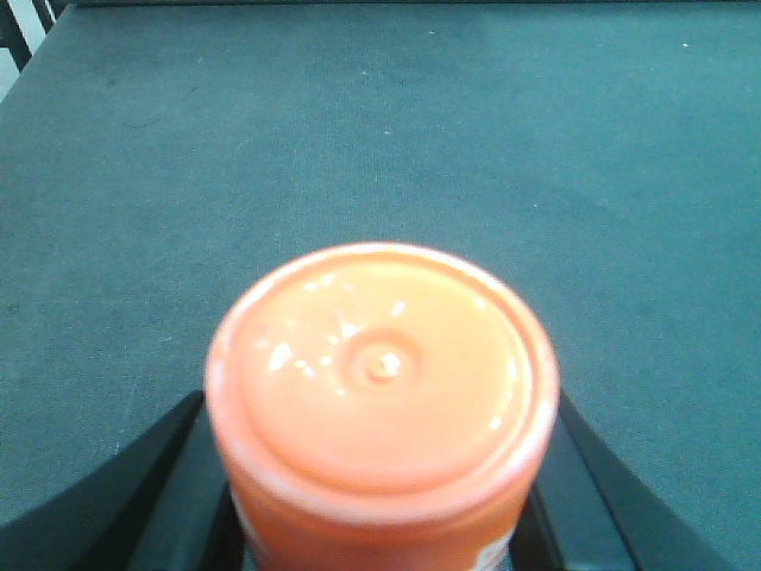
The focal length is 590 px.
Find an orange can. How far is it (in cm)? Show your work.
Pixel: (382, 377)
Edge pixels: (208, 406), (555, 406)
Size in pixels = 555 - 208 = 347 px
True size ~ 4.6 cm
Distance = focal length * true size / size in pixels = 590 * 4.6 / 347 = 7.8 cm
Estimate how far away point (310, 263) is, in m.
0.094
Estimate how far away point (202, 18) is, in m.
0.803
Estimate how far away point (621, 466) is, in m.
0.089
